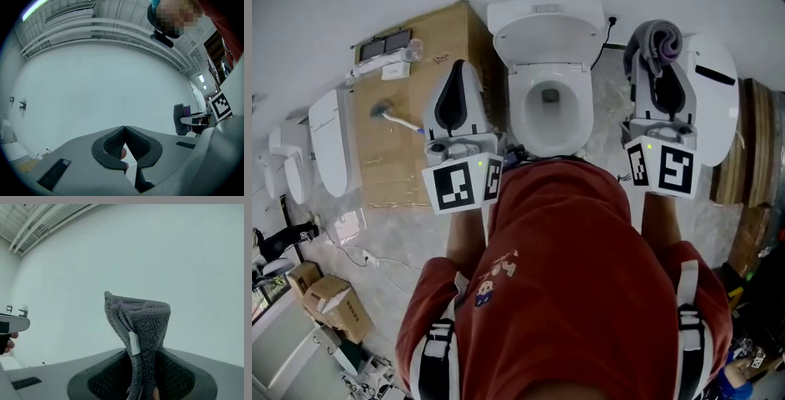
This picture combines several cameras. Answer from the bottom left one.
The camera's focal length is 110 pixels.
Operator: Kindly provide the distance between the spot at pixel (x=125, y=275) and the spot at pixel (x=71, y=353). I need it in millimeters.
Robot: Approximately 645 mm
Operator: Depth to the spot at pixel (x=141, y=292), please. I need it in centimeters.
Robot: Approximately 59.2 cm
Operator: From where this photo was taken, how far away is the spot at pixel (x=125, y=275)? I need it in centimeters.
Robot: Approximately 67.9 cm
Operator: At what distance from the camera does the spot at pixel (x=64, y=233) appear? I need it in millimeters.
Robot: Approximately 1428 mm
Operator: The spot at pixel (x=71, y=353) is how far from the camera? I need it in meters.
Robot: Approximately 0.712 m
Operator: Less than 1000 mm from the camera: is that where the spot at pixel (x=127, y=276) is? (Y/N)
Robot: Y
